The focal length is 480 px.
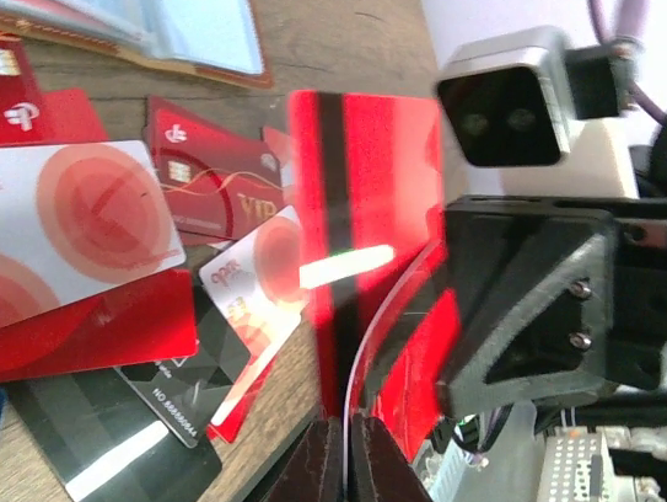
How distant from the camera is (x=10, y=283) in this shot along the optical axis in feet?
0.495

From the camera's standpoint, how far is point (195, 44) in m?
0.234

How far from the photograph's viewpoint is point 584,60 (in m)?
0.154

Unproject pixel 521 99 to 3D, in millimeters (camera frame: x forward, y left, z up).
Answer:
(162, -63, 51)

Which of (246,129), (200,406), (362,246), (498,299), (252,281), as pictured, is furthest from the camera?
(246,129)

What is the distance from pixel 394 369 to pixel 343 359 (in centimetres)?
1.9

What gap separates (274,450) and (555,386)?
0.142 meters

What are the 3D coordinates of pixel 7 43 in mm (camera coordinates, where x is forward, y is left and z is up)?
(167, 111, 70)

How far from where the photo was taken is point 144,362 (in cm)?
18.4

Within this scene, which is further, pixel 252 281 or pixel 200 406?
pixel 252 281

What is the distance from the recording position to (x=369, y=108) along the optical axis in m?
0.114

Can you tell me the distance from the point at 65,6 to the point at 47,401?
0.136 metres

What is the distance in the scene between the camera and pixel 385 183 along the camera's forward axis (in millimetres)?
119

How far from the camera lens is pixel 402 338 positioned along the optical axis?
12.8 cm

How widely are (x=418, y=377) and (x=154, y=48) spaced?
0.587 feet

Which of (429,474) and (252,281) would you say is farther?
(429,474)

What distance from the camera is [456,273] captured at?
176 millimetres

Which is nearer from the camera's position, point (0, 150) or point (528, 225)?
point (0, 150)

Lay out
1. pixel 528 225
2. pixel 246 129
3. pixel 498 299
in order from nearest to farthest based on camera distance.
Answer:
pixel 498 299, pixel 528 225, pixel 246 129

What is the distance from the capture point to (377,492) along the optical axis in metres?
0.062

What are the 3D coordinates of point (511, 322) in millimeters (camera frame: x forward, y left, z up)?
(149, -56, -23)

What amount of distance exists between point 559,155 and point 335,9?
0.970 feet

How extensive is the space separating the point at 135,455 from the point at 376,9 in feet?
1.501
